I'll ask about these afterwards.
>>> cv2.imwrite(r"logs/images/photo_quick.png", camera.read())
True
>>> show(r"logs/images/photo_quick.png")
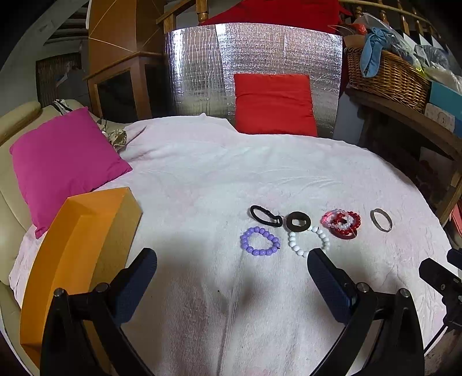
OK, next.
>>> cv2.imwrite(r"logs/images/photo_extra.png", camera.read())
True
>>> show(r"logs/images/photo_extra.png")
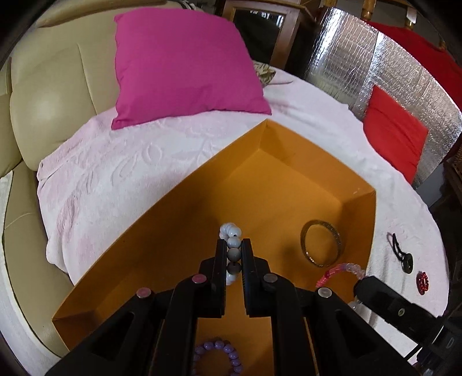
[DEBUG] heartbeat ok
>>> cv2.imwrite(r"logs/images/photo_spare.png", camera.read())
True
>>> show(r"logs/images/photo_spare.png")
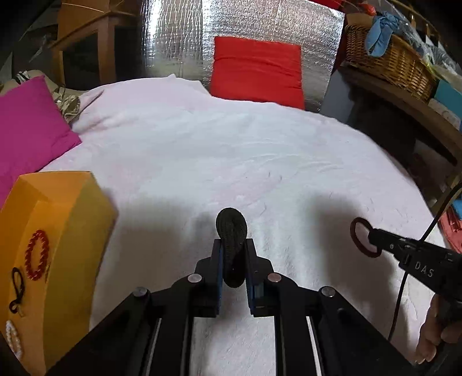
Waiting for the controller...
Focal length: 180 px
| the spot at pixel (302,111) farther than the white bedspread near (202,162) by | 28 cm |
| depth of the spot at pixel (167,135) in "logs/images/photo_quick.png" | 59 cm |
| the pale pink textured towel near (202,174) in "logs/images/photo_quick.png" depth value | 43 cm |
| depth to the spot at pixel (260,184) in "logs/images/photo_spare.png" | 23 cm |
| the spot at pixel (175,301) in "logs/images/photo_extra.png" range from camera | 6 cm |
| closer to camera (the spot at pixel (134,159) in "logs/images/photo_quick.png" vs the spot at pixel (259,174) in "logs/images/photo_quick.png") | The spot at pixel (259,174) in "logs/images/photo_quick.png" |
